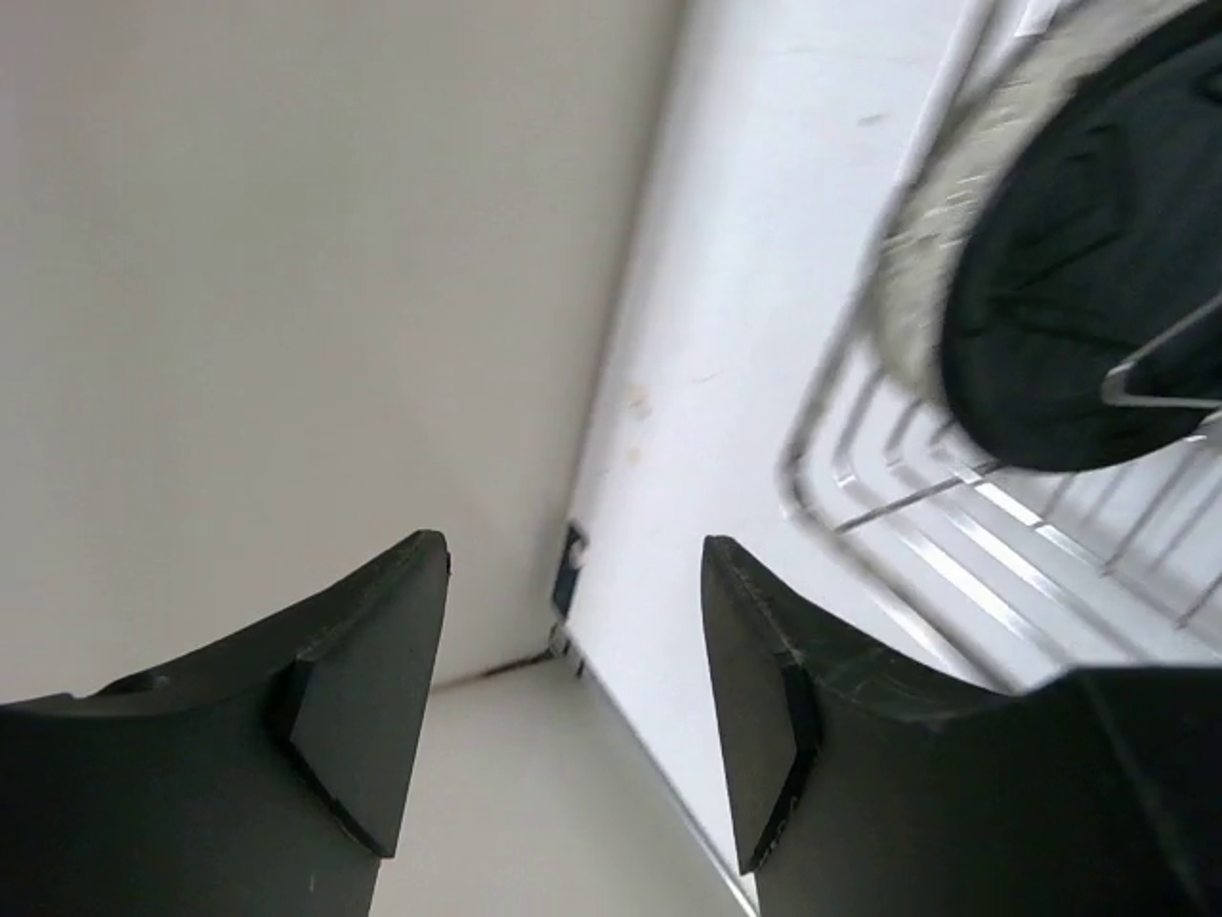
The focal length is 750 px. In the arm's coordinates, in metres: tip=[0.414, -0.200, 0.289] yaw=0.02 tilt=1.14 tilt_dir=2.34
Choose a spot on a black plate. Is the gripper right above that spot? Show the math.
Black plate: at (1093, 249)
Where the gripper would land: (1041, 465)
Gap right in the image ≈ 0.021 m
Gap up in the image ≈ 0.067 m
Image right, in the arm's axes = (cos(yaw), sin(yaw)) = (cos(0.02), sin(0.02)) = (1.000, 0.020)
Image up, in the arm's axes = (-sin(yaw), cos(yaw)) = (-0.020, 1.000)
Move = gap right × image right + gap up × image up = 0.021 × (1.000, 0.020) + 0.067 × (-0.020, 1.000) = (0.020, 0.067) m
Goal = tip + move = (0.414, -0.200) + (0.020, 0.067) = (0.434, -0.133) m
Distance to move = √(0.020² + 0.067²) = 0.070 m
Lined up (within 0.02 m)? 0.070 ≥ 0.02, so no
